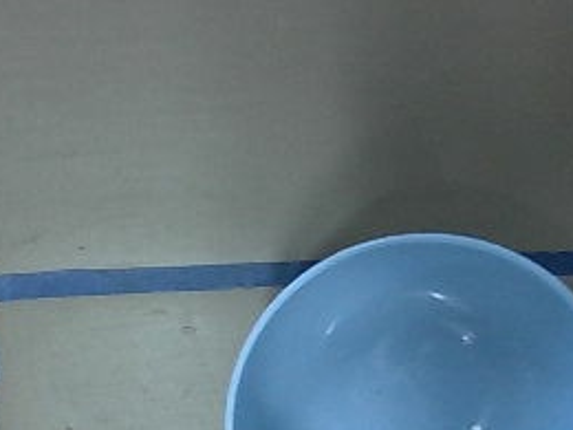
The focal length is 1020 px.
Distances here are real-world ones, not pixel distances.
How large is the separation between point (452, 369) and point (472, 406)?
0.02 meters

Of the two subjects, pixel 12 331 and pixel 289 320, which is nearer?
pixel 289 320

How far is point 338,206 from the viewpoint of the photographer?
38.9cm

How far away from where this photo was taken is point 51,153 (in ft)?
1.28

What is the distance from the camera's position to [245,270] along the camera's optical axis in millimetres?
392

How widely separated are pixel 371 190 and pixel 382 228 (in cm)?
1.5

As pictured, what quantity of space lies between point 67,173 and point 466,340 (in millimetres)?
163

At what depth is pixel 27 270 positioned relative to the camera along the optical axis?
0.40 metres

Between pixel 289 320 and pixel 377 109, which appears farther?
pixel 377 109

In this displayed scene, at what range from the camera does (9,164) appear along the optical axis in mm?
392

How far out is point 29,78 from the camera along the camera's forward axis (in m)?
0.39

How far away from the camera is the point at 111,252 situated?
39.4 cm

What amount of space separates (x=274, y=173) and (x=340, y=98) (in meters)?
0.04

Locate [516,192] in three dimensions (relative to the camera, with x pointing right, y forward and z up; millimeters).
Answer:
(87, 385, 8)

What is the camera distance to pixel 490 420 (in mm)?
378

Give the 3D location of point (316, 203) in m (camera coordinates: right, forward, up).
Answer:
(0.011, 0.389, 0.004)

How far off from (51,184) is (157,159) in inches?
1.63

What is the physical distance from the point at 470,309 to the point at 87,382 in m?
0.15

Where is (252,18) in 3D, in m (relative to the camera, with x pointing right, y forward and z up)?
(-0.012, 0.382, 0.071)

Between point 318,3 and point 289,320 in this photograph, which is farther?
point 318,3

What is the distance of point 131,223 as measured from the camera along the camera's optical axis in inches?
15.44
